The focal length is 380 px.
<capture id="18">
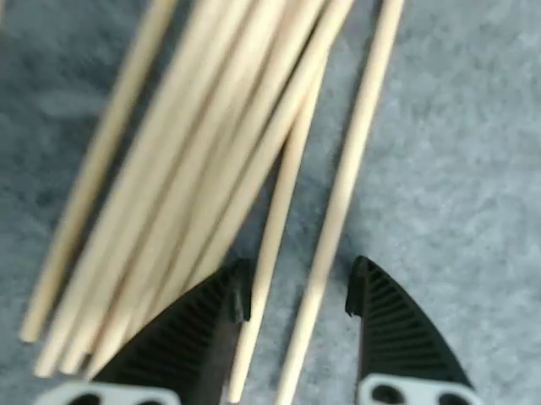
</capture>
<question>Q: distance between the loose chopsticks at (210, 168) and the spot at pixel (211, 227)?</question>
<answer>1.8 centimeters</answer>
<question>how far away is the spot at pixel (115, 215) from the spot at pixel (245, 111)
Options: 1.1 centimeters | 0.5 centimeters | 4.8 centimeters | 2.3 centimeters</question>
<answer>4.8 centimeters</answer>
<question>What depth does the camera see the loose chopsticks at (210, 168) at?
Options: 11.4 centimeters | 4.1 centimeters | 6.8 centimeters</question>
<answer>11.4 centimeters</answer>
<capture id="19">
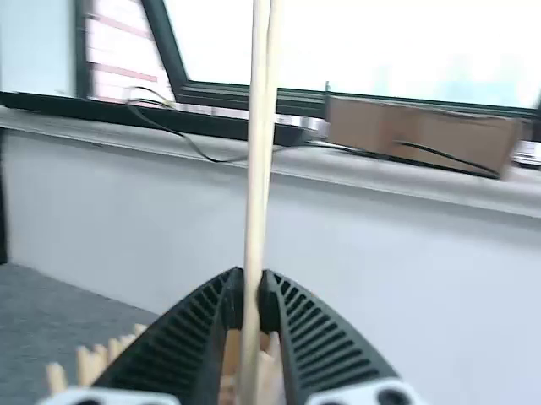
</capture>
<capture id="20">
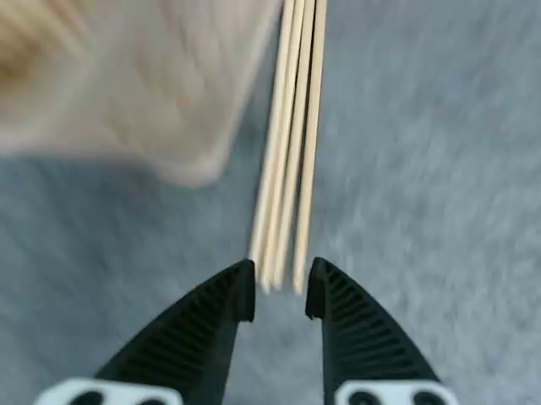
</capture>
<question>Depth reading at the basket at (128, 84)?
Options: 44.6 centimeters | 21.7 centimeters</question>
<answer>21.7 centimeters</answer>
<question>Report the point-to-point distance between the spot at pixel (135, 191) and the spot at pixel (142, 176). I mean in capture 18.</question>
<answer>0.5 centimeters</answer>
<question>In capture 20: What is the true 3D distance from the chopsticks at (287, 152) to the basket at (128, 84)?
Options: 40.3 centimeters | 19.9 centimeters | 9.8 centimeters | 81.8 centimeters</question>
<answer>9.8 centimeters</answer>
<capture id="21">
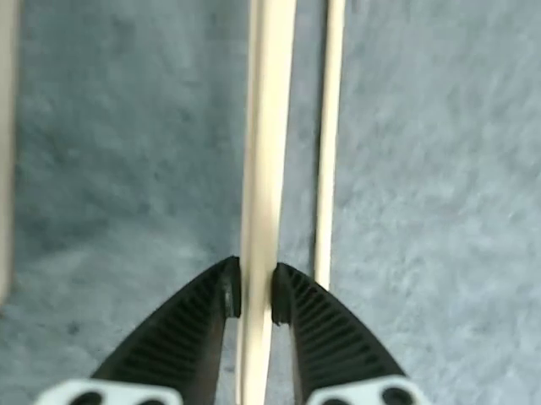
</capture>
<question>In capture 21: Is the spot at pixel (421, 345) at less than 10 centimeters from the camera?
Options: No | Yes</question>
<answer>No</answer>
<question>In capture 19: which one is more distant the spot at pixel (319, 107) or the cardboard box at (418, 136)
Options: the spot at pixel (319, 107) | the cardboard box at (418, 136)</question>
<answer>the spot at pixel (319, 107)</answer>
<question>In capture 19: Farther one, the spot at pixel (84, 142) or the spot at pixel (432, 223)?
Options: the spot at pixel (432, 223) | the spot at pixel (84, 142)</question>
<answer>the spot at pixel (84, 142)</answer>
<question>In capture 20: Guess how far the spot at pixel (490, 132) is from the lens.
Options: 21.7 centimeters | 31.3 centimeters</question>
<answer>21.7 centimeters</answer>
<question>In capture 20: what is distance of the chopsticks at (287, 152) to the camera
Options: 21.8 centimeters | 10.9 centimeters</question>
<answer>21.8 centimeters</answer>
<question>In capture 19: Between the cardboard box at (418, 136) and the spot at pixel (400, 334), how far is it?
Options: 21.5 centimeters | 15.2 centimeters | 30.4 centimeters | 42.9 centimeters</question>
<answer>21.5 centimeters</answer>
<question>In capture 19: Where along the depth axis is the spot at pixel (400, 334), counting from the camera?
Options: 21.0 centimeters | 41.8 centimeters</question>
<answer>41.8 centimeters</answer>
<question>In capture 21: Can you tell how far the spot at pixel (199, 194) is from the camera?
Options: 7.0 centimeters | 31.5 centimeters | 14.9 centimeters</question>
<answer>14.9 centimeters</answer>
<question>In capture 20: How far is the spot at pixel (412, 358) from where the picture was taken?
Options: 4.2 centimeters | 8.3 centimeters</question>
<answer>8.3 centimeters</answer>
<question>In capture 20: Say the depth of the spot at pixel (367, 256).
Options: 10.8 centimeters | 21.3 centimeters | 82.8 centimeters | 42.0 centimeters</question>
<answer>21.3 centimeters</answer>
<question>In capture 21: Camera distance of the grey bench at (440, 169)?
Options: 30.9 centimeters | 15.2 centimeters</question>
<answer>15.2 centimeters</answer>
